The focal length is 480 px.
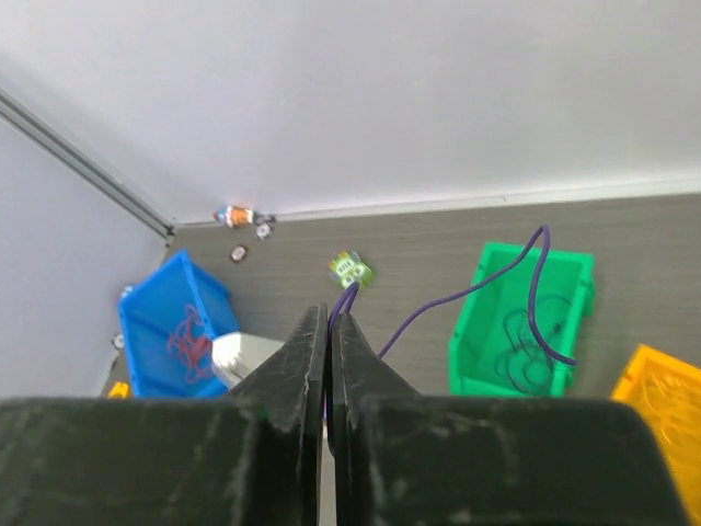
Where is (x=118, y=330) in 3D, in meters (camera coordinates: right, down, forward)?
(-0.484, 0.141, 0.971)

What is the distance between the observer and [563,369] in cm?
46.7

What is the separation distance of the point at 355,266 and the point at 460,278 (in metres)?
0.160

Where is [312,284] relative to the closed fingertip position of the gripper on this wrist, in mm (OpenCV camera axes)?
(-55, 18, 621)

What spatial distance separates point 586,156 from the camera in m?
0.604

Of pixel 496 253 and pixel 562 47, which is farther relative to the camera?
pixel 496 253

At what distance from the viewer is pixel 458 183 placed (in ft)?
2.315

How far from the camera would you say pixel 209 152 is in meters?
0.790

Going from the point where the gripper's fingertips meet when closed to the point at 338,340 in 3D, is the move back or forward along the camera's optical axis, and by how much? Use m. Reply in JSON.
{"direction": "back", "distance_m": 0.037}

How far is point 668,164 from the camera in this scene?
23.00 inches

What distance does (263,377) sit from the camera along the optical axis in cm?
8.8

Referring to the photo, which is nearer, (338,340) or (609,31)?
(338,340)

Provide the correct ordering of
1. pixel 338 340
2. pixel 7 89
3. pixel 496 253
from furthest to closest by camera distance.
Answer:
1. pixel 7 89
2. pixel 496 253
3. pixel 338 340

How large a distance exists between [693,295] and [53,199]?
3.267 ft

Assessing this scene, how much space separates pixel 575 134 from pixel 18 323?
921 mm

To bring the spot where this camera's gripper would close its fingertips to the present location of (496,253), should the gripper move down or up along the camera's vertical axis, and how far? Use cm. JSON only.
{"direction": "up", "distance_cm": 2.8}

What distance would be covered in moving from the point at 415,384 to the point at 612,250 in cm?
29.4

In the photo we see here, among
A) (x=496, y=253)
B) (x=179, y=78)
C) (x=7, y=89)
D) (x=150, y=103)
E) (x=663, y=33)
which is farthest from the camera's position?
(x=7, y=89)

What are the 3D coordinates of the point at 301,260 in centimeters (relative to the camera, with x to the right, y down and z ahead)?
(-8.4, -0.4, 80.9)

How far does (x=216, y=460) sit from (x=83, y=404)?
1.1 cm

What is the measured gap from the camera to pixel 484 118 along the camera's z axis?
1.943 feet

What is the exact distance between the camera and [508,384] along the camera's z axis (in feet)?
1.832

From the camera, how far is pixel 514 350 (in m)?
0.573

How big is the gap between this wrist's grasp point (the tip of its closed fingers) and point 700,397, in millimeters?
438

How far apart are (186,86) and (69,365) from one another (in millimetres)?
581

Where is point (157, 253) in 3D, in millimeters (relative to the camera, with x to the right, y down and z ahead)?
(-436, -21, 1055)

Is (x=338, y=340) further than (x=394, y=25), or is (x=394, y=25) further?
(x=394, y=25)
